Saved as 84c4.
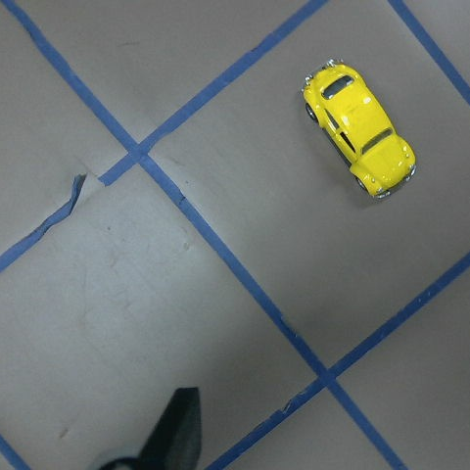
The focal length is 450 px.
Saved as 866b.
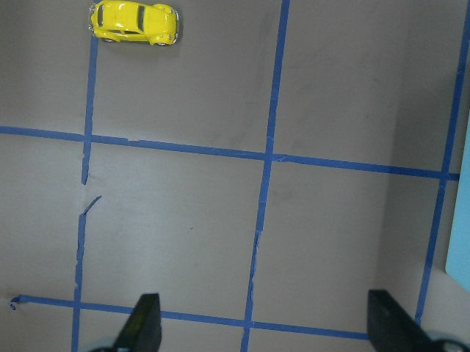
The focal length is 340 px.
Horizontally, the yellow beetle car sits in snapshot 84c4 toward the right.
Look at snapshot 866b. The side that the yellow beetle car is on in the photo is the left.
